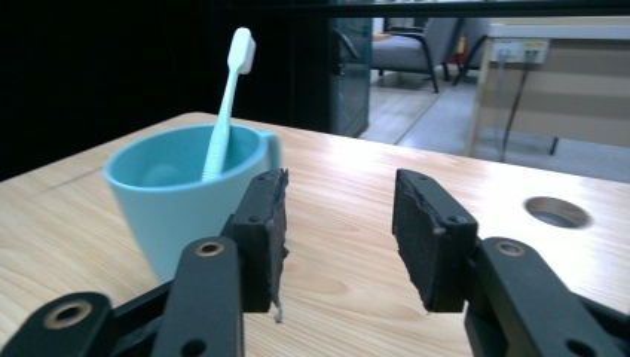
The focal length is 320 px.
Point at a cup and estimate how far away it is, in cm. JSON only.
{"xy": [177, 207], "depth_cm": 15.1}
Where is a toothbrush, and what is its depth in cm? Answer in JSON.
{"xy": [244, 45], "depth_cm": 21.9}
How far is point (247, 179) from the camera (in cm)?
16.6
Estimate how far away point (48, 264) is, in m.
0.249
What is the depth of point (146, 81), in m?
1.197
